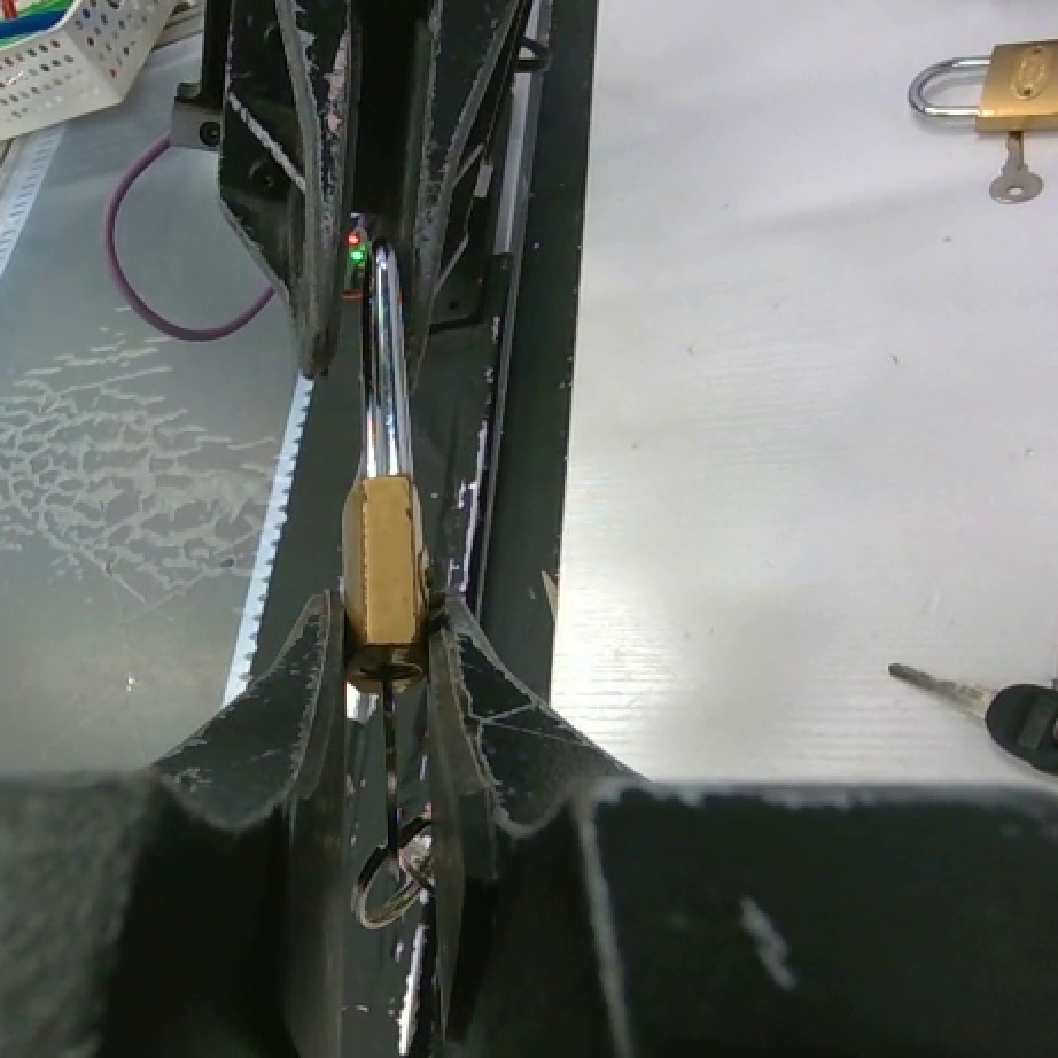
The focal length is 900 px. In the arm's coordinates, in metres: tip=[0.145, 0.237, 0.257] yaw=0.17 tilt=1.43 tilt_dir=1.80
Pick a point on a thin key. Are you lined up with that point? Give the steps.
Thin key: pixel (1017, 184)
Spot straight below the gripper: (392, 611)
Error right in the picture ≈ 0.208 m
Error up in the picture ≈ 0.271 m
Picture right, in the arm's axes = (cos(yaw), sin(yaw)) = (cos(0.17), sin(0.17)) = (0.986, 0.169)
Picture up, in the arm's axes = (-sin(yaw), cos(yaw)) = (-0.169, 0.986)
Move = error right × picture right + error up × picture up = 0.208 × (0.986, 0.169) + 0.271 × (-0.169, 0.986) = (0.159, 0.302) m
Target = tip + move = (0.145, 0.237) + (0.159, 0.302) = (0.304, 0.539) m
Distance to move = √(0.159² + 0.302²) = 0.341 m
Lined up (within 0.02 m)? 0.341 ≥ 0.02, so no
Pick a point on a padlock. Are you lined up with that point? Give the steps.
Padlock: pixel (1033, 76)
Spot straight below the gripper: (392, 611)
Error right in the picture ≈ 0.226 m
Error up in the picture ≈ 0.317 m
Picture right, in the arm's axes = (cos(yaw), sin(yaw)) = (cos(0.17), sin(0.17)) = (0.986, 0.169)
Picture up, in the arm's axes = (-sin(yaw), cos(yaw)) = (-0.169, 0.986)
Move = error right × picture right + error up × picture up = 0.226 × (0.986, 0.169) + 0.317 × (-0.169, 0.986) = (0.169, 0.351) m
Target = tip + move = (0.145, 0.237) + (0.169, 0.351) = (0.314, 0.588) m
Distance to move = √(0.169² + 0.351²) = 0.390 m
Lined up (within 0.02 m)? 0.390 ≥ 0.02, so no
